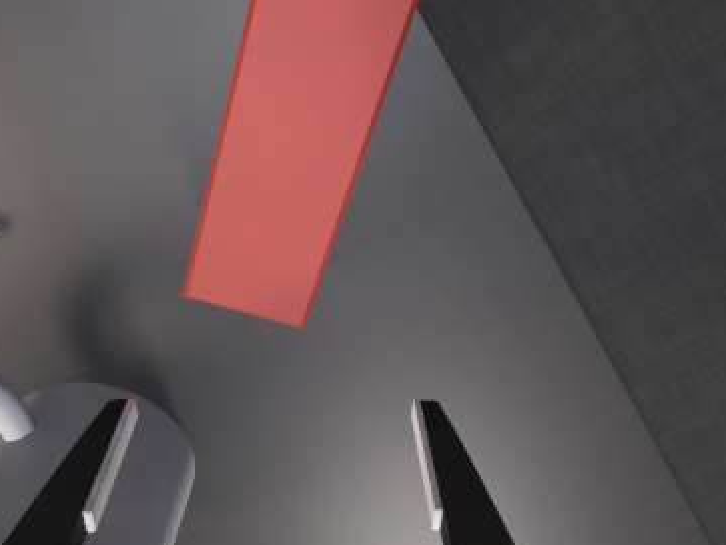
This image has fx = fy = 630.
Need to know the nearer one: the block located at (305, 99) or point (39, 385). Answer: the block located at (305, 99)
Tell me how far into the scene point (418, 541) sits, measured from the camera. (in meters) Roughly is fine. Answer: 0.24 m
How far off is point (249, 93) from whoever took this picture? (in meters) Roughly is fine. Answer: 0.13 m
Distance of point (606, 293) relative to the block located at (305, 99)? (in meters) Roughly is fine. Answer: 0.11 m
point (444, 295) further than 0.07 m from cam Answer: yep
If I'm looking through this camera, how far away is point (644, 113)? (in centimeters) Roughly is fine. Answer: 16 cm
